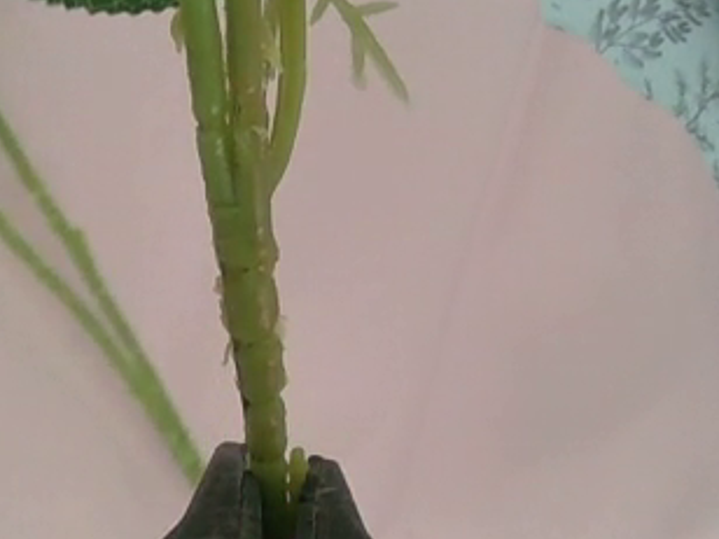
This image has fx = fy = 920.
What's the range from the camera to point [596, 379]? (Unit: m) 0.402 m
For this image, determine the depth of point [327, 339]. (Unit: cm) 30.3 cm
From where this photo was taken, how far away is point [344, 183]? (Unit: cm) 31.5 cm
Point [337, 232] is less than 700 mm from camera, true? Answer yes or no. Yes
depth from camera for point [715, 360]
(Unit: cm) 47.0 cm
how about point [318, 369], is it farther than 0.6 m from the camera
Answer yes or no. No
